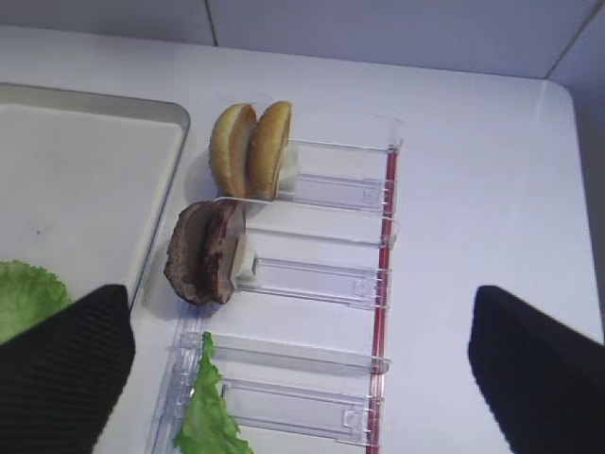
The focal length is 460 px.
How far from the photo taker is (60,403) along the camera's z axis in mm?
89

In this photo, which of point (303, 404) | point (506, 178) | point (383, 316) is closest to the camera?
point (303, 404)

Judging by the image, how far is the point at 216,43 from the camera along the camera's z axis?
58.6 cm

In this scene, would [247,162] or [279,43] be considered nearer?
[247,162]

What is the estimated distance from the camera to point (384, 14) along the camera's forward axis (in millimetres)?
513

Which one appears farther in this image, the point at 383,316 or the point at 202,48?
the point at 202,48

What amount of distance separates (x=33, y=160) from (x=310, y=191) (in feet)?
1.00

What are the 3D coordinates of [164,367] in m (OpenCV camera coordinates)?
(-0.126, 0.139, 0.416)

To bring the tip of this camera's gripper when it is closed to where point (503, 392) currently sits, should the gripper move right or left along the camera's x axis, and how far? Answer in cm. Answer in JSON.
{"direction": "right", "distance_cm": 4.5}

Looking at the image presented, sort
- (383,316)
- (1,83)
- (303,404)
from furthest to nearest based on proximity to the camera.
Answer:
1. (1,83)
2. (383,316)
3. (303,404)

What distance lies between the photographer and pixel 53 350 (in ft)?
0.28

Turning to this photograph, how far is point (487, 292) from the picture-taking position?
113mm

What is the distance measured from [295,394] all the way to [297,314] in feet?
0.23

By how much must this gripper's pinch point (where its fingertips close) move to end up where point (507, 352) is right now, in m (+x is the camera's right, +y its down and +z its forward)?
(0.045, 0.006, -0.020)

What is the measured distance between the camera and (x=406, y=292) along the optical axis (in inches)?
17.56

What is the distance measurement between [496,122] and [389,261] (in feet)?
0.72

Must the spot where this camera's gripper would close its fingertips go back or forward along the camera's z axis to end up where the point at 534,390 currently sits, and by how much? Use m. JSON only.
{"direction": "back", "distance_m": 0.030}

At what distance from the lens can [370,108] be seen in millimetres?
547

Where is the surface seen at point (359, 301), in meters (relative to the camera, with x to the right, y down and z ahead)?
(0.052, 0.085, 0.442)

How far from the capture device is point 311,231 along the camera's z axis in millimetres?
475

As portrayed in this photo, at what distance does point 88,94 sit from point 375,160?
33.8 cm

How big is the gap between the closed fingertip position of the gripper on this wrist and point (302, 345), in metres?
0.32

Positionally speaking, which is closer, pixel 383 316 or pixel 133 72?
pixel 383 316

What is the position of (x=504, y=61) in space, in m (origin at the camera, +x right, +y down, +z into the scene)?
(0.235, -0.178, 0.550)

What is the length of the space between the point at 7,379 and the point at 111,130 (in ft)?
1.65

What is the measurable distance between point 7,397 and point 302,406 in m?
0.36

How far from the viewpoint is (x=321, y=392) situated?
1.330ft
